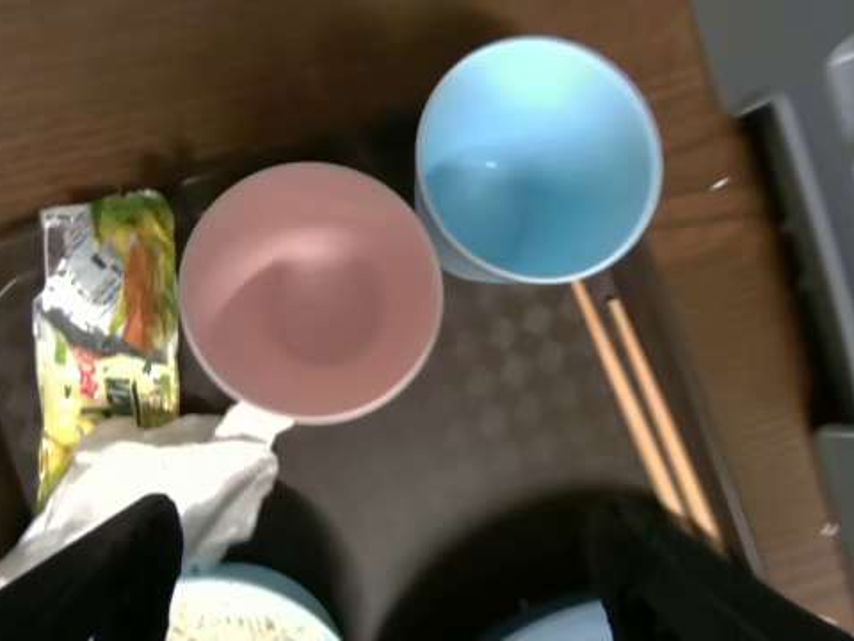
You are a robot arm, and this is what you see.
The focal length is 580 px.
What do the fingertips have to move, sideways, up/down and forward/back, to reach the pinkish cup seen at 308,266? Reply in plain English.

Your fingertips get to the pinkish cup seen at 308,266 if you move the hand 1.0 inches left, 0.3 inches up and 3.9 inches forward.

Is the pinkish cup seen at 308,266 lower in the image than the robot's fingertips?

No.

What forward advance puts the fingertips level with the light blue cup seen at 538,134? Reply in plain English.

Along where the gripper points, the separation between its tips and the light blue cup seen at 538,134 is 5.7 inches.

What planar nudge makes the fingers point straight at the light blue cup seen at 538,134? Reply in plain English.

The gripper is lined up with the light blue cup seen at 538,134 once it moves 2.1 inches right and 1.6 inches up.

